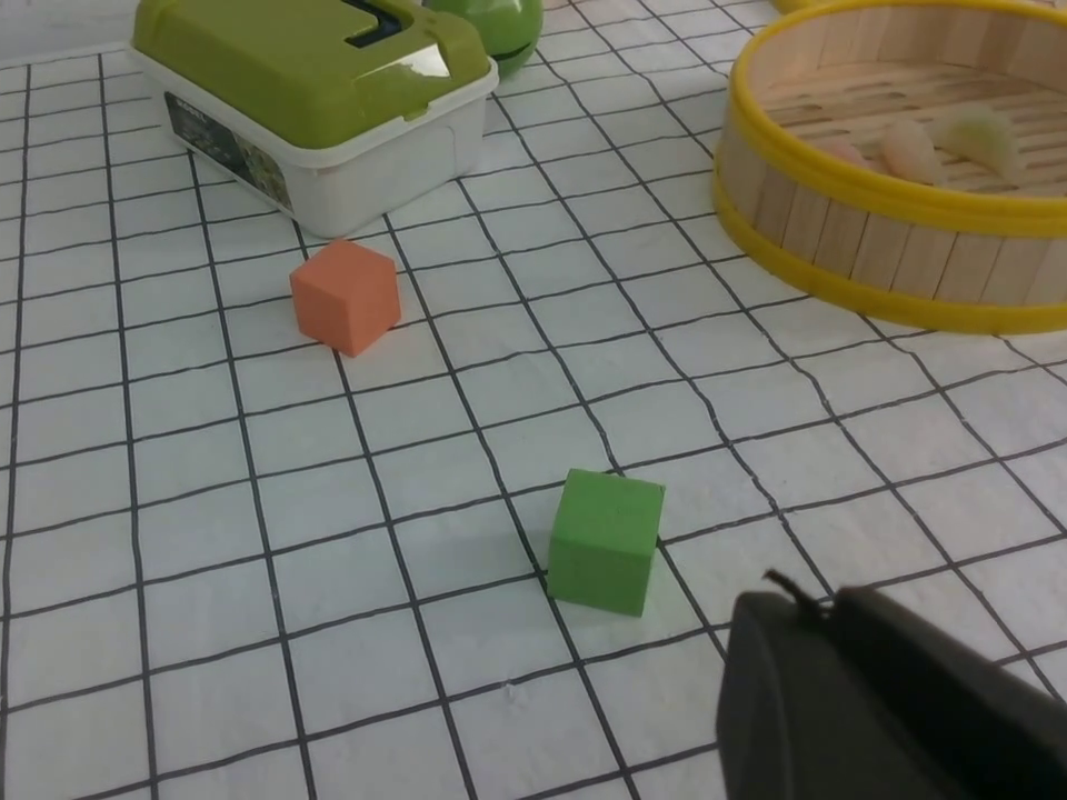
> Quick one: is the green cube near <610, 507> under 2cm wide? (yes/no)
no
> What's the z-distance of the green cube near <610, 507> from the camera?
I'd estimate 348mm.
